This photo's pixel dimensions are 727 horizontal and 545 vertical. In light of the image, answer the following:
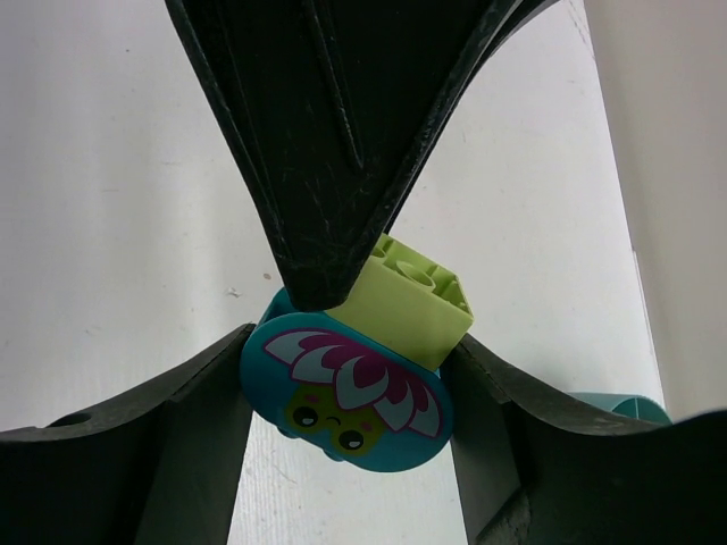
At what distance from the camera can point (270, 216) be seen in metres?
0.10

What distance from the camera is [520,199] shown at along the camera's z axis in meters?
0.48

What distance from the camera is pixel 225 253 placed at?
0.31 m

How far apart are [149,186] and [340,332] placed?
0.24 meters

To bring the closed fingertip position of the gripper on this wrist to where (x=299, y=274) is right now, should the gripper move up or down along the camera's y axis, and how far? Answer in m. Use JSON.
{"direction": "up", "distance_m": 0.020}

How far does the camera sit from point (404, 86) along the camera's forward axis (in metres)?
0.09

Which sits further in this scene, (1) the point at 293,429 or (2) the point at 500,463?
(1) the point at 293,429

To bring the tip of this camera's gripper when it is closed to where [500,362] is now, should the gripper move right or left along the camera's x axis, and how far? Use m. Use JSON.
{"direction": "right", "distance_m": 0.037}

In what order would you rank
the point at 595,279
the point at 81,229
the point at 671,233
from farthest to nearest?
the point at 671,233, the point at 595,279, the point at 81,229

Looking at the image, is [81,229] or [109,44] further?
[109,44]

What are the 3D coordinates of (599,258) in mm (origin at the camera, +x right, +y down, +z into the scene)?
(280, -21, 535)

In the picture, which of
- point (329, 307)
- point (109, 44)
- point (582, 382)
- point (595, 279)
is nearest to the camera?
point (329, 307)

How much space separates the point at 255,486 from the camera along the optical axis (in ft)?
0.97

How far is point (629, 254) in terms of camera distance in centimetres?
57.3

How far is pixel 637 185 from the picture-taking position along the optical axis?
23.37 inches

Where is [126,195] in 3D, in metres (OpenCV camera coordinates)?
(-0.154, -0.052, 0.287)

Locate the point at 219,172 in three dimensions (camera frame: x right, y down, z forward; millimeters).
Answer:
(-104, -74, 320)

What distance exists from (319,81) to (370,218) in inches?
1.16

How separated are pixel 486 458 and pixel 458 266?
33.4 cm

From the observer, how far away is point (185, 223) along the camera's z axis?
0.30m

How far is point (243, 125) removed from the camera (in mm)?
90

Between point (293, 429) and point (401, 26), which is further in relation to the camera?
point (293, 429)

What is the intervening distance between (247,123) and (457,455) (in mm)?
100

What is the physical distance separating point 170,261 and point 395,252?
0.713 ft

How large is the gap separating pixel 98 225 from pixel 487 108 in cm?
38.6

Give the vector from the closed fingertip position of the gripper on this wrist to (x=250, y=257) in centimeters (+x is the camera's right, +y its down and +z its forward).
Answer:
(-7.7, -3.3, 17.2)

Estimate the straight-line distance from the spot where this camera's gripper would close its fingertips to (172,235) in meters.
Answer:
0.20
